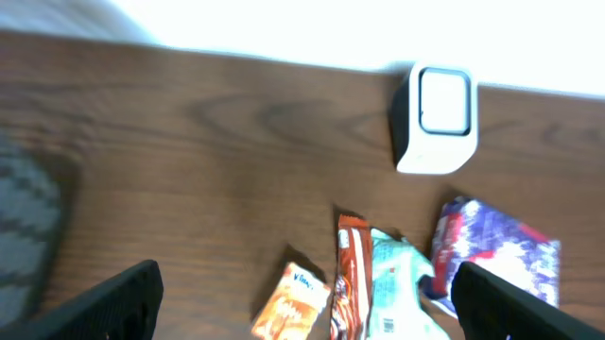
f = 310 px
With respect to the fingers, the brown snack bar at (352, 303) is located on the right.
For the fingertips to be even with the brown snack bar at (352, 303), the arm must advance 14.8 cm.
Looking down the gripper's axis, the fingertips are behind the teal packet by 13.2 cm.
For the TCP to aim directly at the teal packet, the required in-plane correction is 9.4 cm right and 19.2 cm down.
In the eye-in-hand camera, the up/down gap between the gripper's aim and the brown snack bar at (352, 303) is 18.4 cm down.
